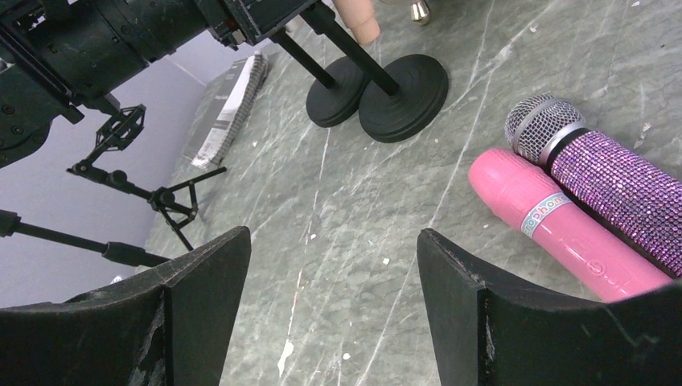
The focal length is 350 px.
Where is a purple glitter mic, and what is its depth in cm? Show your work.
Pixel: (612, 178)
Edges: (588, 205), (629, 150)
Size in pixels = √((629 - 588)² + (205 - 150)²) = 69 px
Actual size ≈ 4.0 cm
Distance = focal length · actual size / size in pixels = 350 · 4.0 / 69 = 20.3 cm
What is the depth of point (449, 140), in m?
0.346
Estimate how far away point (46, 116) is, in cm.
23.0
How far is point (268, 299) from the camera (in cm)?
42.1
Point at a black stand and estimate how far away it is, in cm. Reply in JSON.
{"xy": [117, 133], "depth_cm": 49.9}
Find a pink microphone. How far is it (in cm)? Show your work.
Pixel: (522, 195)
Edges: (548, 251), (581, 211)
Size in pixels = √((581 - 548)² + (251 - 211)²) = 52 px
Actual size ≈ 3.2 cm
Distance = focal length · actual size / size in pixels = 350 · 3.2 / 52 = 21.5 cm
